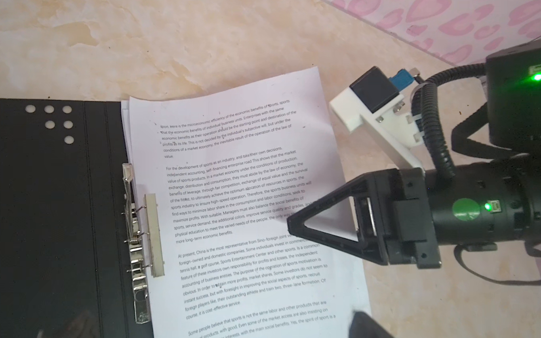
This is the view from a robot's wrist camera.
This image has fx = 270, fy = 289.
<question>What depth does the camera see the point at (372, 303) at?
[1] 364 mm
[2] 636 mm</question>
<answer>1</answer>
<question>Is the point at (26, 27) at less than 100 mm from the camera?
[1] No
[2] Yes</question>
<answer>1</answer>
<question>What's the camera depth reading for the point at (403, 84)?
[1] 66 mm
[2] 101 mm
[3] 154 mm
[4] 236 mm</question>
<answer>4</answer>
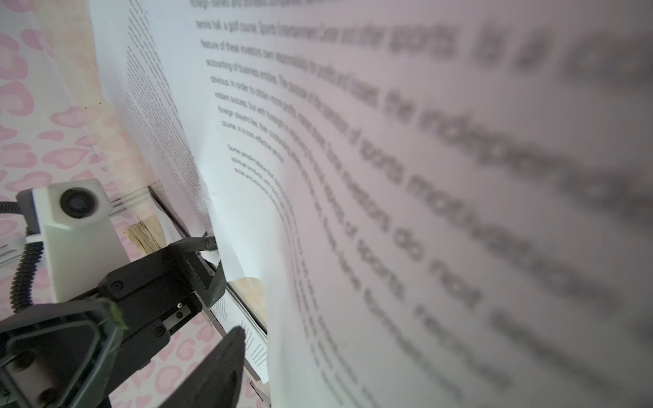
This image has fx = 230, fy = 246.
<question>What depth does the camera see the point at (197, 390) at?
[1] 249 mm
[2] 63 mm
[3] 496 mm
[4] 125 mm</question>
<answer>2</answer>
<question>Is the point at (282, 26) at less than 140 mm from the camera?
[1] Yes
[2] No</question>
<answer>1</answer>
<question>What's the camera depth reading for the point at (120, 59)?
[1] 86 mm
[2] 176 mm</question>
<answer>2</answer>
